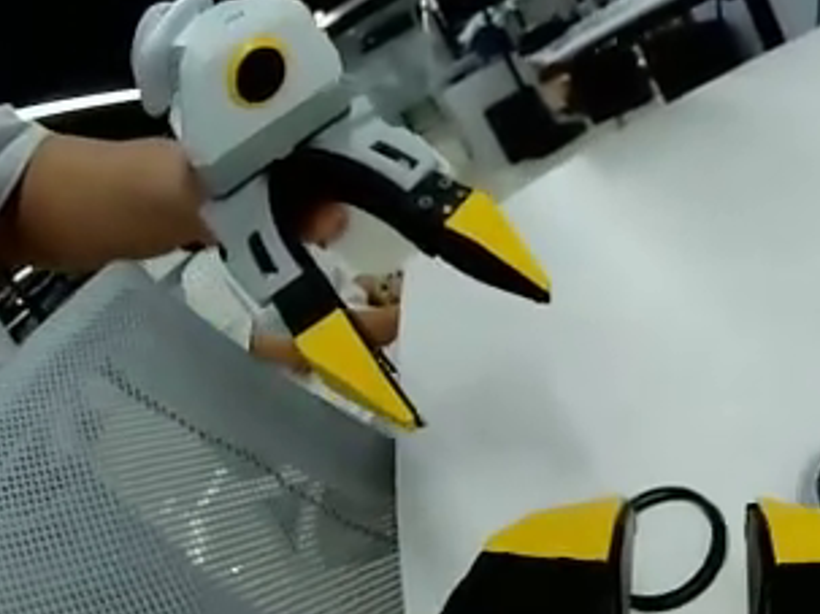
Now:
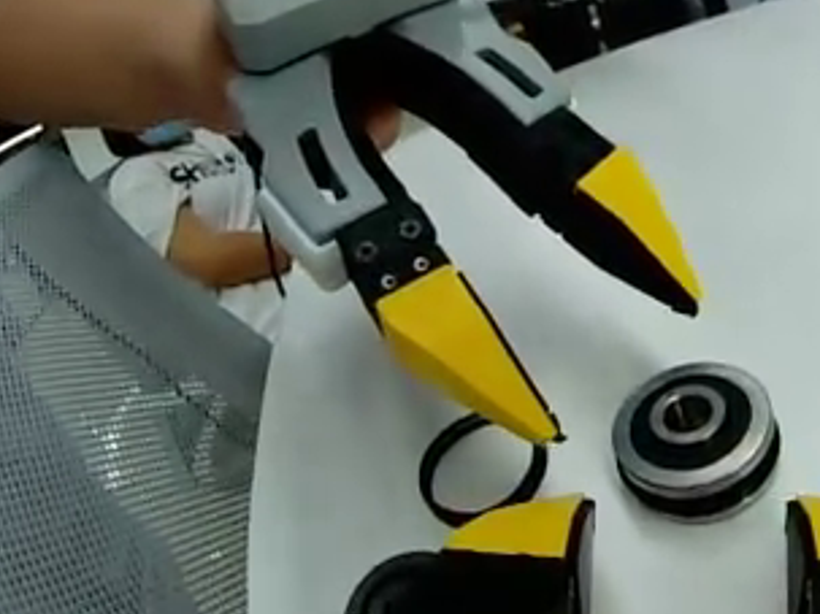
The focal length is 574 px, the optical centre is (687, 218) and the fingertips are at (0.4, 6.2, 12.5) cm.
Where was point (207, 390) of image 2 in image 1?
[304, 477]
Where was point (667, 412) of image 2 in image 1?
out of view
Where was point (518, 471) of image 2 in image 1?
[703, 544]
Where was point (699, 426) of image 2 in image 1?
out of view
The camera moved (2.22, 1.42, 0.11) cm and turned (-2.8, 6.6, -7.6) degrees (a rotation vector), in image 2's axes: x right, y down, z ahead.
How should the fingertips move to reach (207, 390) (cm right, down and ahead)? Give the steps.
Match in image 1: (304, 477)
Lens distortion: too large to triangulate
Estimated depth ≈ 19.3 cm
Right of the camera ≈ -22.9 cm
Down from the camera ≈ 8.2 cm
Offset = (right, down, depth) - fingertips = (-22.9, 8.2, 19.3) - (0.4, 6.2, 12.5) = (-23.3, 2.0, 6.8) cm
If I closed now, would that point be between the fingertips? no
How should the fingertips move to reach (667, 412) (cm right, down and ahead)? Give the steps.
Match in image 1: out of view, so can't triangulate
Estimated depth ≈ 13.9 cm
Right of the camera ≈ -0.5 cm
Down from the camera ≈ 4.9 cm
Offset = (right, down, depth) - fingertips = (-0.5, 4.9, 13.9) - (0.4, 6.2, 12.5) = (-0.9, -1.3, 1.4) cm
If I closed now, would that point be between the fingertips? maybe
